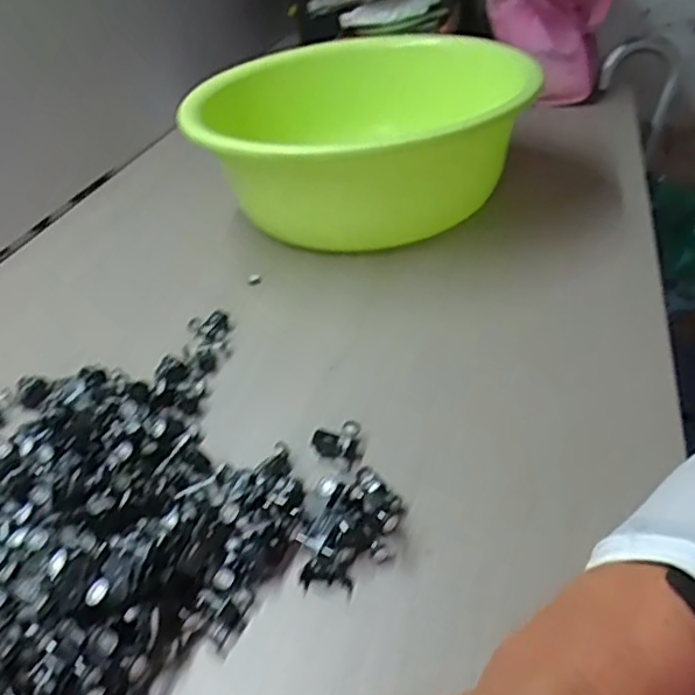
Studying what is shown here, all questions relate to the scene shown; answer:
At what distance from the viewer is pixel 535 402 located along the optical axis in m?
0.719

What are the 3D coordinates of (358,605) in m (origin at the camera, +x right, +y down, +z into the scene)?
(0.006, 0.129, 0.334)

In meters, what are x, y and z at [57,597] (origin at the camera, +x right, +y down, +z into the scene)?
(-0.135, 0.117, 0.312)

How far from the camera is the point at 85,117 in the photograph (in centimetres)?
138.7

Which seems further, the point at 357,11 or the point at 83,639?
the point at 357,11

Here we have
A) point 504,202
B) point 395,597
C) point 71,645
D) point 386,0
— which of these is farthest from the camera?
point 386,0

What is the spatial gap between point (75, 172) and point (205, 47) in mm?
393

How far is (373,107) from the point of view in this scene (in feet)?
2.401

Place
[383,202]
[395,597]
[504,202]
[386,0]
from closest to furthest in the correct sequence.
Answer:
[395,597] → [383,202] → [504,202] → [386,0]

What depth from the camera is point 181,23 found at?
1.270 meters

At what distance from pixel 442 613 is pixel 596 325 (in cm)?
44.1

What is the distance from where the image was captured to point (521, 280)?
65.3 cm

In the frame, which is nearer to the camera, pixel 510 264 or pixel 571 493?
pixel 510 264

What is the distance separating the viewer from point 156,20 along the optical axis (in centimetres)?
126.5

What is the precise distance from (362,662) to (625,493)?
0.521 meters

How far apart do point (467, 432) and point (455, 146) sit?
332mm

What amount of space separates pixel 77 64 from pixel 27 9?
12.1 cm

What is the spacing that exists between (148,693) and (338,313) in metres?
0.412

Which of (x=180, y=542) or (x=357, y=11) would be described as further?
(x=357, y=11)

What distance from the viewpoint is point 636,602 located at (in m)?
0.246

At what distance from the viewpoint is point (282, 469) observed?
0.389m

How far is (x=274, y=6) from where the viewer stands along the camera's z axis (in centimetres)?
120.2

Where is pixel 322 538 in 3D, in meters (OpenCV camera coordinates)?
(-0.013, 0.100, 0.351)
